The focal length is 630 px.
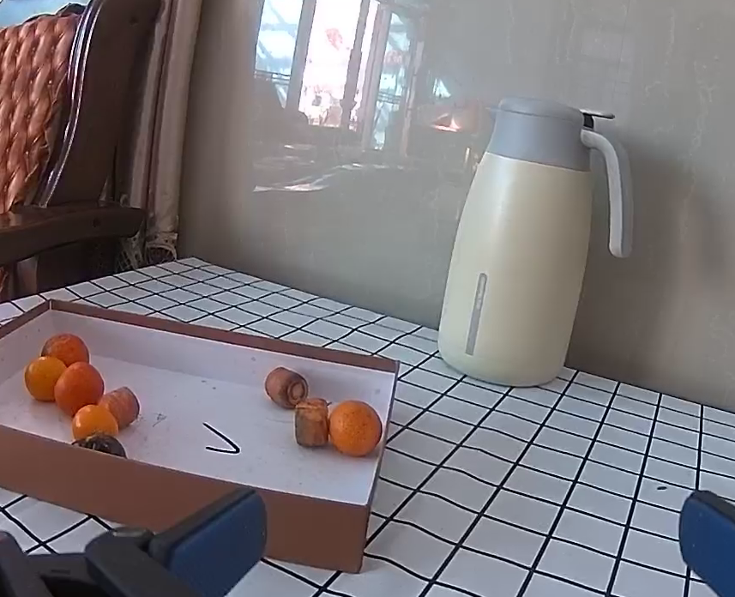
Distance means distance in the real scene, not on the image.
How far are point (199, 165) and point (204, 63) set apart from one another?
6.09 inches

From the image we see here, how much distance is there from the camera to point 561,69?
2.148ft

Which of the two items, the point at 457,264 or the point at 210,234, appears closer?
the point at 457,264

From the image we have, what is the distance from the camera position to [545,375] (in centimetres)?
60.5

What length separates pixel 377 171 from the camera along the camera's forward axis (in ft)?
2.586

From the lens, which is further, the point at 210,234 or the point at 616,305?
the point at 210,234

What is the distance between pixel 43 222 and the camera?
734 millimetres

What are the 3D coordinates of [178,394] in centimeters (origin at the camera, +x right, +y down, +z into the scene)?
(-15.4, 7.4, 49.9)

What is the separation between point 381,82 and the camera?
30.21 inches

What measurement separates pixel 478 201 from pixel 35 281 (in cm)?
58.3

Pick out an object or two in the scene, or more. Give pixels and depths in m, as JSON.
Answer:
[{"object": "cream thermos jug", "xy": [530, 247], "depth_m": 0.567}, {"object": "shallow brown tray", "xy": [148, 500], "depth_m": 0.330}]

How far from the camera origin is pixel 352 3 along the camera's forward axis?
0.769m

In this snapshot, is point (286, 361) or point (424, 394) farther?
point (424, 394)

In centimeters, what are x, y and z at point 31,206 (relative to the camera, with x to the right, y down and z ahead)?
(-46.5, -13.1, 78.9)

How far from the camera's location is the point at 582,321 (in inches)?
27.10

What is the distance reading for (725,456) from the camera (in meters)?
0.491

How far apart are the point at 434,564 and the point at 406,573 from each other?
0.019 metres

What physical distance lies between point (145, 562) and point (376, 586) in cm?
26.9
